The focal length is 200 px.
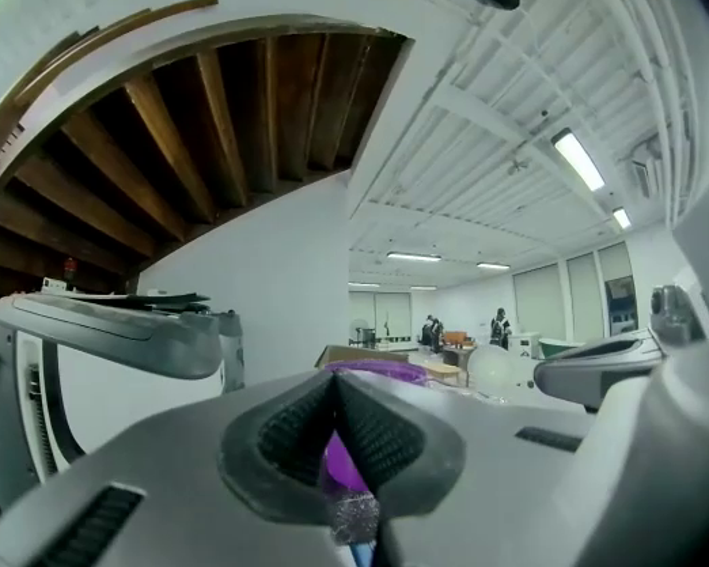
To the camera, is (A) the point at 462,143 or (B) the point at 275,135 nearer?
(B) the point at 275,135

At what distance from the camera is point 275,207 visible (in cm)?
151.8

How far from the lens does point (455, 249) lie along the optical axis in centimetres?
402.8

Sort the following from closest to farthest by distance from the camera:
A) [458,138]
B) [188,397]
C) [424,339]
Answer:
[188,397]
[458,138]
[424,339]

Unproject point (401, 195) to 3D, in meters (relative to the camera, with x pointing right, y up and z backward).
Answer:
(0.595, 1.082, -2.393)

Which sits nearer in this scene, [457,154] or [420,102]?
[420,102]

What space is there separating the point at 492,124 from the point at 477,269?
409.0 cm

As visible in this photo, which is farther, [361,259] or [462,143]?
[361,259]

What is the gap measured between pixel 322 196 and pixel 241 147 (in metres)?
0.829

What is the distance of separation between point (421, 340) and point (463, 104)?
5296 mm

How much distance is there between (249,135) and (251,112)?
0.165 metres

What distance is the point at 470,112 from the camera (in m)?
1.051

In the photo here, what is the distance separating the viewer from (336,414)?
0.332ft

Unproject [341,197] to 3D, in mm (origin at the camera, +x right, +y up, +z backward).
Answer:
(-108, 786, -1780)

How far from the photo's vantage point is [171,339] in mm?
282

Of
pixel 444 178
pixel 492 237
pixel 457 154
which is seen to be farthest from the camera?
pixel 492 237

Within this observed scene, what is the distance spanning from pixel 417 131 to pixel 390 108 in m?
0.536

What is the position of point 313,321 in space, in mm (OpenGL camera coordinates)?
(-330, -310, -1615)

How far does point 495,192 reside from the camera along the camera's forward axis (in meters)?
2.215

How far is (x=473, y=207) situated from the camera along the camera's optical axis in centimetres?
259.6

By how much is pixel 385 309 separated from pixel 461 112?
459.1cm

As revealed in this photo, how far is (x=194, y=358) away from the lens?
0.314 metres

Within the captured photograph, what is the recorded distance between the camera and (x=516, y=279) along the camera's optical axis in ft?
15.095
